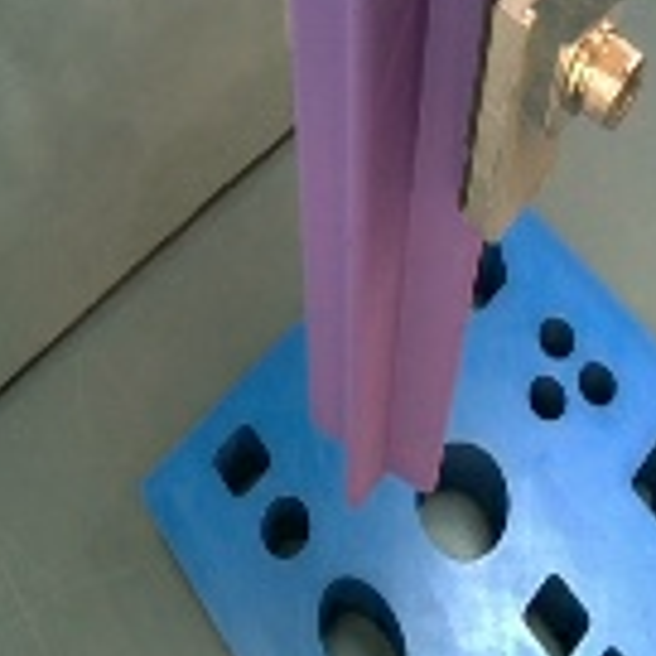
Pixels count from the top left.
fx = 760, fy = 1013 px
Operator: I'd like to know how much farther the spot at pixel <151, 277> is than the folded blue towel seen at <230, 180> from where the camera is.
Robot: The camera can't see the folded blue towel from here.
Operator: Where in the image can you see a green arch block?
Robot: The camera can't see the green arch block from here.
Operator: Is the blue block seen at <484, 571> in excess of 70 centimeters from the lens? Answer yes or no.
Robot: no
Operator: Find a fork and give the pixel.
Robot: No fork in view, so I can't say.
